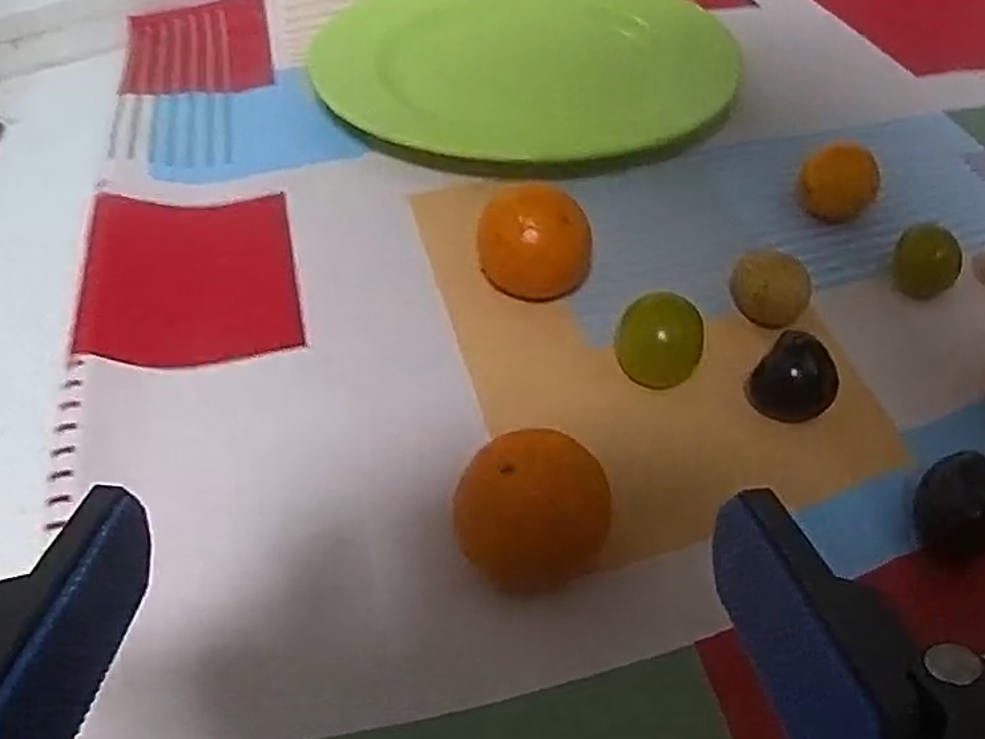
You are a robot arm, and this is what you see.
<question>Set the gripper width for the small orange fruit at (532, 493): how wide is it?</question>
<answer>~0.040 m.</answer>
<question>closer to camera: the small orange fruit at (532, 493) or the dark fruit at (790, 386)?</question>
<answer>The small orange fruit.</answer>
<question>How far away from the viewer does the green plate sit?</question>
<answer>~0.415 m.</answer>
